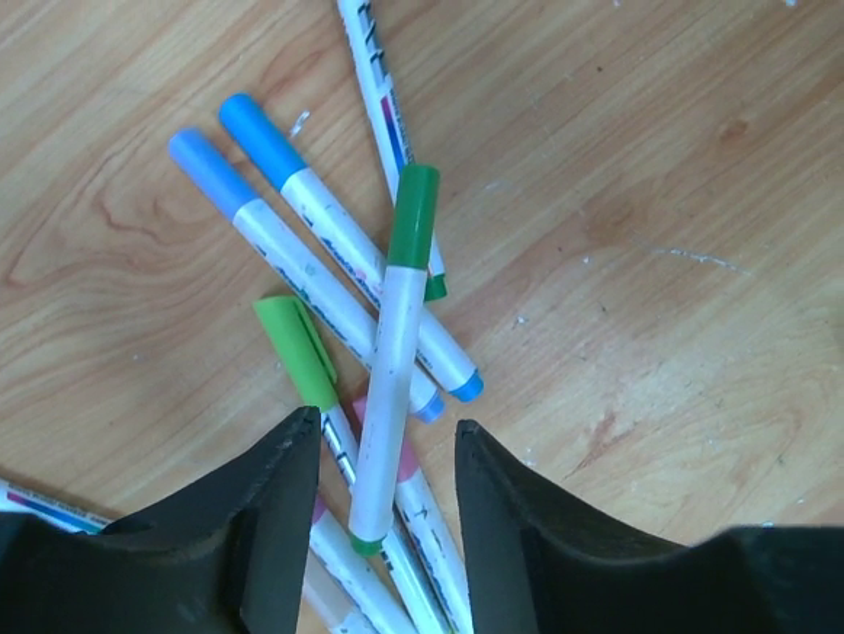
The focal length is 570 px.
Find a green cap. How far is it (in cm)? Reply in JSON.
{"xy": [283, 316], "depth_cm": 18.4}
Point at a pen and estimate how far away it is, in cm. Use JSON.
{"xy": [193, 151], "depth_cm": 17.7}
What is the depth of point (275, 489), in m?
0.094
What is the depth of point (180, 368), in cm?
19.6
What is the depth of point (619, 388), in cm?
19.8
